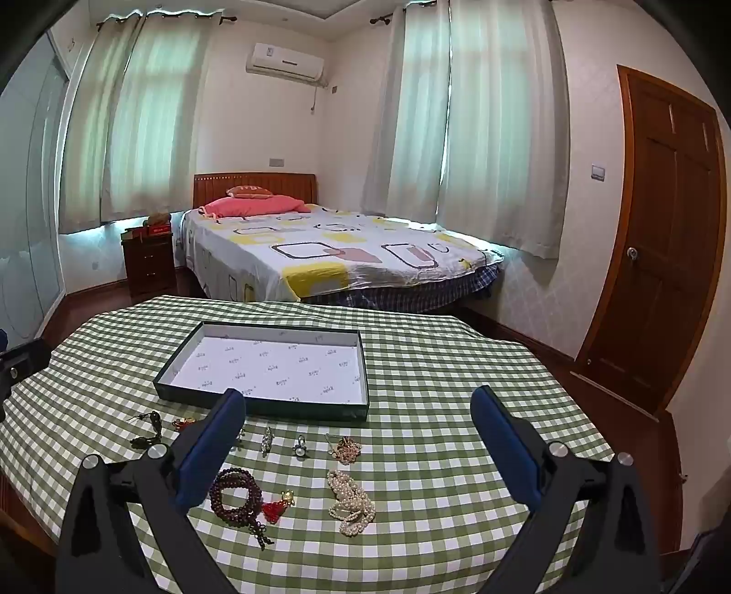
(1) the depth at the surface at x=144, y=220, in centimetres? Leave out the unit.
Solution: 183.5
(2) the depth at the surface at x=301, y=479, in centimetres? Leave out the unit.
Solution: 28.0
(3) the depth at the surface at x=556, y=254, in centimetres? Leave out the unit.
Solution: 132.8
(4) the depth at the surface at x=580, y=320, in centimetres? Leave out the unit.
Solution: 129.0
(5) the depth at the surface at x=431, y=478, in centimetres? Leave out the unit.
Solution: 29.2
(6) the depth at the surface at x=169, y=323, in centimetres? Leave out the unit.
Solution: 56.0
